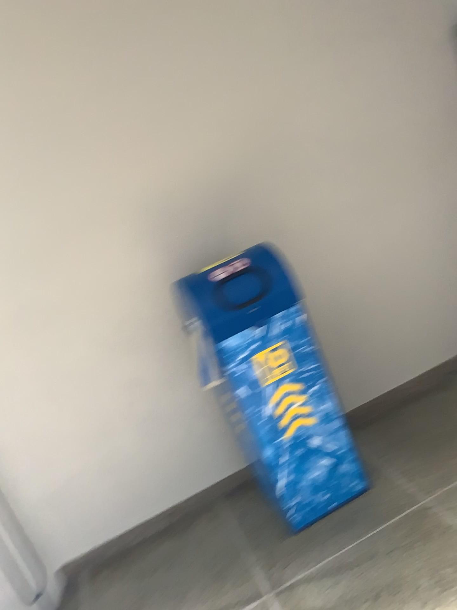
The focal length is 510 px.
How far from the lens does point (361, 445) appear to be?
2.36 metres

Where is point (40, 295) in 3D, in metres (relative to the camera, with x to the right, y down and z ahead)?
(-0.79, -0.03, 2.12)

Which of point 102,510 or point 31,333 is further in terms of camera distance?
point 102,510

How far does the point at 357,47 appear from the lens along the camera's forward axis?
7.74ft

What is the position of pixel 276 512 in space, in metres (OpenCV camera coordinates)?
(0.20, 0.88, 2.16)

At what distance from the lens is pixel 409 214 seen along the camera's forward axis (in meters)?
2.56

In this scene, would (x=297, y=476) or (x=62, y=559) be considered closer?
(x=297, y=476)

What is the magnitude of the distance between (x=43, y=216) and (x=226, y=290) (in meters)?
0.85

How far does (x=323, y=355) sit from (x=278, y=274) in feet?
2.51

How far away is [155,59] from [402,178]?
1293mm

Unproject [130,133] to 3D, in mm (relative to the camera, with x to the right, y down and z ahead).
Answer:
(-413, -712, 2137)

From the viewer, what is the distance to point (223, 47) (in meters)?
2.19

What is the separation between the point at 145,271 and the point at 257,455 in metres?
0.91

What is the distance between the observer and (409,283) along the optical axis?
2604 millimetres

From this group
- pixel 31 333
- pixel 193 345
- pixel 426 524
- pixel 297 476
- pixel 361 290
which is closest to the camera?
pixel 426 524

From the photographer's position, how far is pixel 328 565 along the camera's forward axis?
1.80m

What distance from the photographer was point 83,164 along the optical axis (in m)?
2.10

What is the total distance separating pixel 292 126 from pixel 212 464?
1.62m

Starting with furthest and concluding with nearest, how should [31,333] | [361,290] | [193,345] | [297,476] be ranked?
[361,290] → [193,345] → [31,333] → [297,476]

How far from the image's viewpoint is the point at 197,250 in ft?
7.49

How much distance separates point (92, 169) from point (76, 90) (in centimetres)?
31

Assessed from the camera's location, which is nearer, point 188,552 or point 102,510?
point 188,552

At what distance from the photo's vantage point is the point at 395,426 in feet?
7.91
